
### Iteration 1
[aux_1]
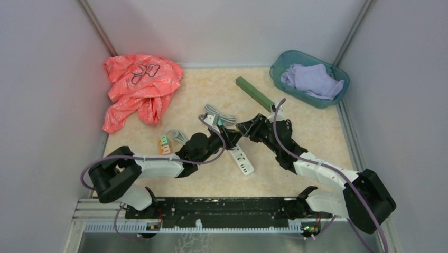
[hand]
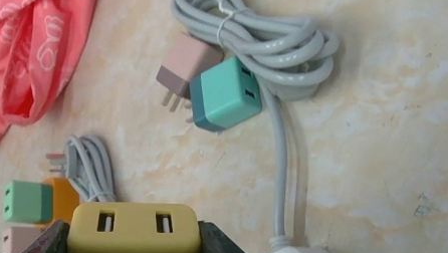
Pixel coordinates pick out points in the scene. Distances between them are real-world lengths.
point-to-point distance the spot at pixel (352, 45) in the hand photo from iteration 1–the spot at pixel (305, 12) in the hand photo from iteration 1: 2 inches.

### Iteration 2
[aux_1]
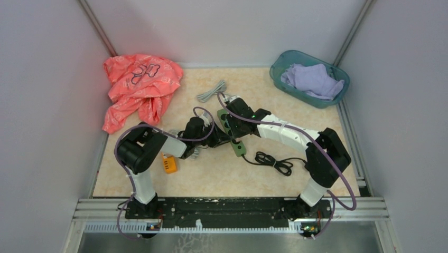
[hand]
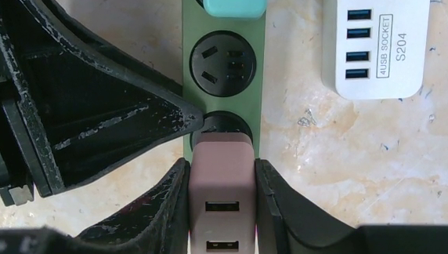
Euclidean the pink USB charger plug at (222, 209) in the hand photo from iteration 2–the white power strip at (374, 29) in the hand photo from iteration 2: 5 inches.
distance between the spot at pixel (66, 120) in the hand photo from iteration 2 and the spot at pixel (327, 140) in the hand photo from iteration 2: 6 inches.
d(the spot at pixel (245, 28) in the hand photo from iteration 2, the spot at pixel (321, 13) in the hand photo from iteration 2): 2 inches.
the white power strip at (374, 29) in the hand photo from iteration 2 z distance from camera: 7 inches.
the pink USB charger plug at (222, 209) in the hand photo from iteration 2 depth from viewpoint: 5 inches.
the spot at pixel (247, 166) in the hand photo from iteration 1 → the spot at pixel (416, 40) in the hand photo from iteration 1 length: 5 inches.
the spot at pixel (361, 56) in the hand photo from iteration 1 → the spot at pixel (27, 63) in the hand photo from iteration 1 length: 16 inches.
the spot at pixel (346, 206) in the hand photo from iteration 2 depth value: 9 inches.
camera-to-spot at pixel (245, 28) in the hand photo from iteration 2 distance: 7 inches.
